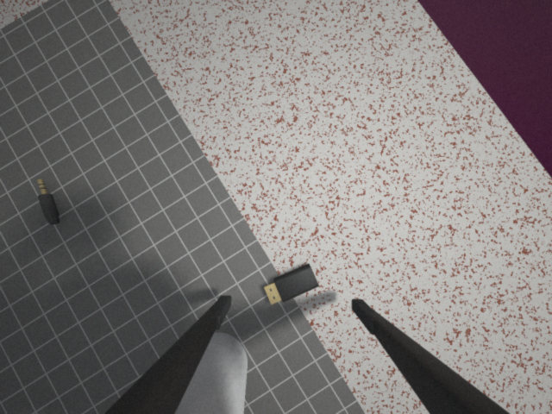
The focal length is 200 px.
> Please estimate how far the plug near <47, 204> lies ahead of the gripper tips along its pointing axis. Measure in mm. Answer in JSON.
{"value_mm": 16}
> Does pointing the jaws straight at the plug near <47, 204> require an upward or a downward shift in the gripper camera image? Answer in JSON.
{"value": "up"}
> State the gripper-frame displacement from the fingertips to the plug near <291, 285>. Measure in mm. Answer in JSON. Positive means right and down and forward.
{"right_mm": 1, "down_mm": -7, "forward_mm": 14}
